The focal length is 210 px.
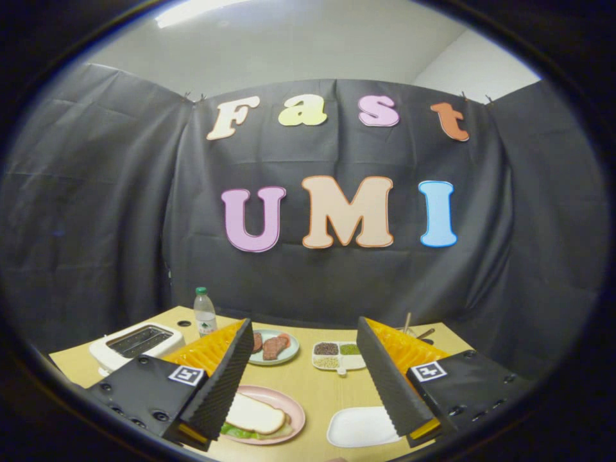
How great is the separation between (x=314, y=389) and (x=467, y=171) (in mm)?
1092

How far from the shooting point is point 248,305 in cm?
83.2

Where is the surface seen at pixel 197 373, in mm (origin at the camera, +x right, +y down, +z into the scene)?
(-46, 66, 58)

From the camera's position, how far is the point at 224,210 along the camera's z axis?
2.829 feet

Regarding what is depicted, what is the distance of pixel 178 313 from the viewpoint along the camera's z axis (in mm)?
736

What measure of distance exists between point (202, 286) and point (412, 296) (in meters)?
0.924

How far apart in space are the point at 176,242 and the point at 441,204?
47.67 inches

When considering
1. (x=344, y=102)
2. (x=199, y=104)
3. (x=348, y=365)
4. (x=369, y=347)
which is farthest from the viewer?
(x=199, y=104)

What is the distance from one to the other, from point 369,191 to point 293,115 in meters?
0.559

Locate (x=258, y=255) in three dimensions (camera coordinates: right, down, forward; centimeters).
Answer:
(-20.1, 11.1, 83.0)

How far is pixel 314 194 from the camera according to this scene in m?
0.800

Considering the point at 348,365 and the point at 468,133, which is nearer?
the point at 348,365

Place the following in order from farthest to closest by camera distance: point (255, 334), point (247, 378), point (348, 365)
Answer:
1. point (255, 334)
2. point (348, 365)
3. point (247, 378)

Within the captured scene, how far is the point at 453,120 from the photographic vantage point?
0.744 meters

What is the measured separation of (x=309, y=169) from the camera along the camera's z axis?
813 mm

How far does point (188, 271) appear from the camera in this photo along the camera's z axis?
0.879 m

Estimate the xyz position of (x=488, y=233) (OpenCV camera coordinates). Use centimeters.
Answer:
(78.1, 0.3, 65.9)

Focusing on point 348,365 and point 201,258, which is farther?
point 201,258

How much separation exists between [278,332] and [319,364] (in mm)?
227

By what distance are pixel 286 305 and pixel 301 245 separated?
29.0cm

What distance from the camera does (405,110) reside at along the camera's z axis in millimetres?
789

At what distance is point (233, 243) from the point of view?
0.847 metres

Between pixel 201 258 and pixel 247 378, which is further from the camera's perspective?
pixel 201 258
